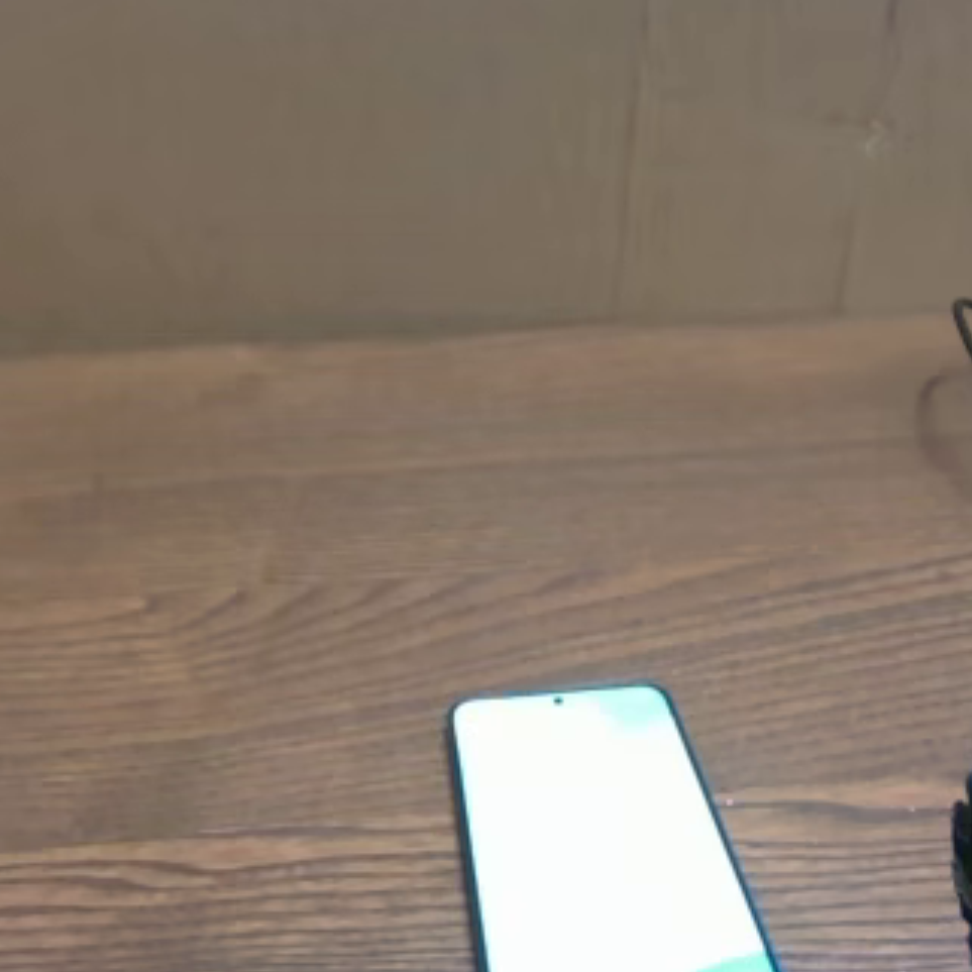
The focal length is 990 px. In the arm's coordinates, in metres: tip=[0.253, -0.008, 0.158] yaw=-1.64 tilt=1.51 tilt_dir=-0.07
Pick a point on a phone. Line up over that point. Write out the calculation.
Phone: at (616, 919)
Spot straight below the gripper: below the picture
Offset right in the picture ≈ 0.048 m
Offset up in the picture ≈ 0.102 m
Picture right, in the arm's axes = (cos(yaw), sin(yaw)) = (cos(-1.64), sin(-1.64)) = (-0.069, -0.998)
Picture up, in the arm's axes = (-sin(yaw), cos(yaw)) = (0.998, -0.069)
Move = offset right * picture right + offset up * picture up = 0.048 * (-0.069, -0.998) + 0.102 * (0.998, -0.069) = (0.098, -0.055) m
New position = tip + move = (0.253, -0.008) + (0.098, -0.055) = (0.351, -0.063) m
Distance to move = sqrt(0.098^2 + (-0.055)^2) = 0.112 m
Lined up to begin with (within 0.02 m)? 0.112 >= 0.02, so no
